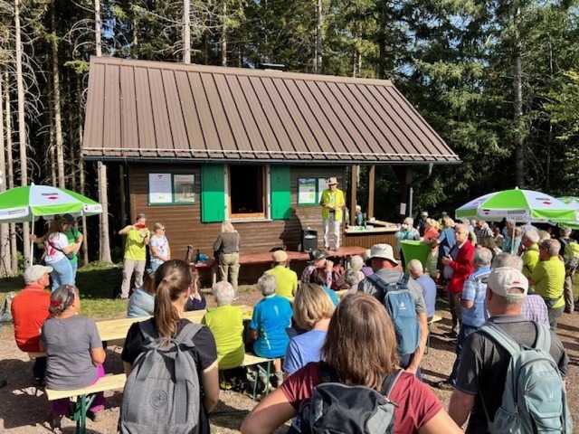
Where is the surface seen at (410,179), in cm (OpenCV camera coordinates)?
(336, -104, 1261)

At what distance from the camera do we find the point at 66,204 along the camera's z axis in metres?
7.68

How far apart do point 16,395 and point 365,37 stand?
22286mm

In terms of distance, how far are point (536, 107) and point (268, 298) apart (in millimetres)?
19335

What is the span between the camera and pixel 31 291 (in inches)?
185

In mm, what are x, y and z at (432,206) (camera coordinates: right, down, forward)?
(6383, -463, 20172)

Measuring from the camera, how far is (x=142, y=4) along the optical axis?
2055 cm

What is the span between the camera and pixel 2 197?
7.54m

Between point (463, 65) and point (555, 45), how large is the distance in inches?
140

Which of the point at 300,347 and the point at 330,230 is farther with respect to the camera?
the point at 330,230

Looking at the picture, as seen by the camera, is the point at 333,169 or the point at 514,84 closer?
the point at 333,169

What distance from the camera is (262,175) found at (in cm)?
1095

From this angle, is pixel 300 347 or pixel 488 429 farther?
pixel 300 347

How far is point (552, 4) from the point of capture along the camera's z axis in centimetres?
1766

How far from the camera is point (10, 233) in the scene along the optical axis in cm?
1673

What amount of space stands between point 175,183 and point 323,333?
744 centimetres

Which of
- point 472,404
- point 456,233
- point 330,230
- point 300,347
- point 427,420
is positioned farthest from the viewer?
point 330,230

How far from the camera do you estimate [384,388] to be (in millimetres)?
1786

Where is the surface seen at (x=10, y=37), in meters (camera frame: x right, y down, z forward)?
(-10.10, -6.50, 16.41)

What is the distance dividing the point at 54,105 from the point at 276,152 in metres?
12.5

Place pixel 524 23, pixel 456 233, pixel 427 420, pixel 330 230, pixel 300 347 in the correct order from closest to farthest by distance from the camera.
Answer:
pixel 427 420 < pixel 300 347 < pixel 456 233 < pixel 330 230 < pixel 524 23

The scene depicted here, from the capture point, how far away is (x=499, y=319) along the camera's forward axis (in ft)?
8.52

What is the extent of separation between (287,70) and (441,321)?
1947 cm
